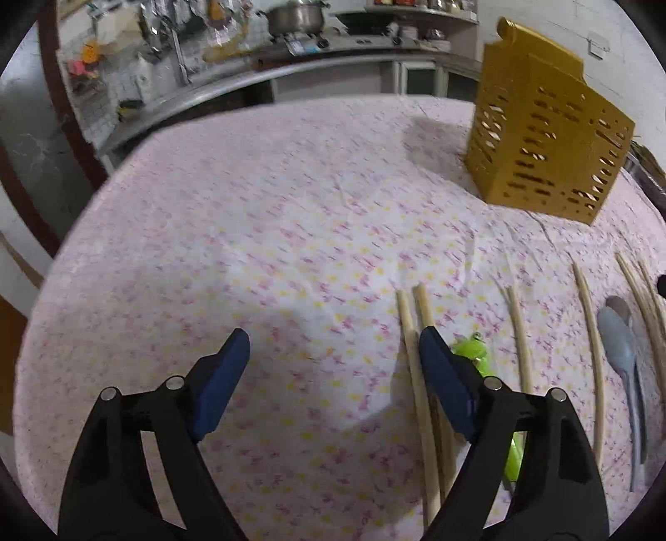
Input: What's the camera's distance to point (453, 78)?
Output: around 0.953 meters
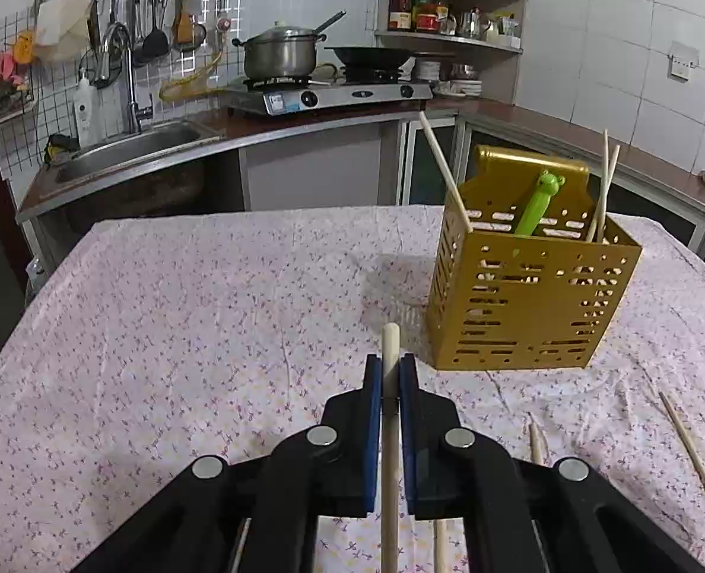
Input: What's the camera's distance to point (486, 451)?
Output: around 0.071 meters
